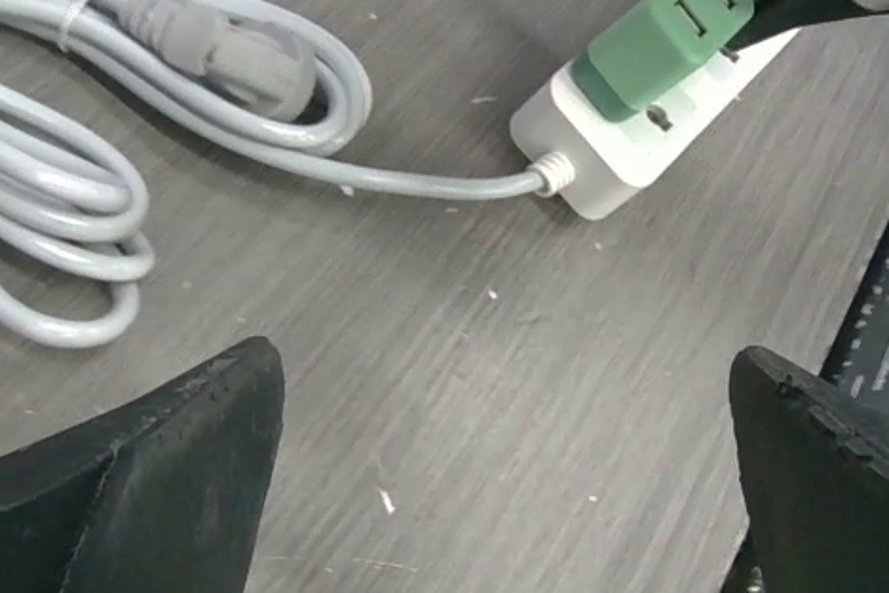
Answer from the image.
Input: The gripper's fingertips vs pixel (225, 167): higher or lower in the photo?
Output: lower
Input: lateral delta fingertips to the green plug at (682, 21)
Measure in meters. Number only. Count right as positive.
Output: 0.052
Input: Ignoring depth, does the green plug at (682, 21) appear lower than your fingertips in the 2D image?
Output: no
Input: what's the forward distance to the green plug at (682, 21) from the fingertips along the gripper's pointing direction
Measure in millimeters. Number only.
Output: 131
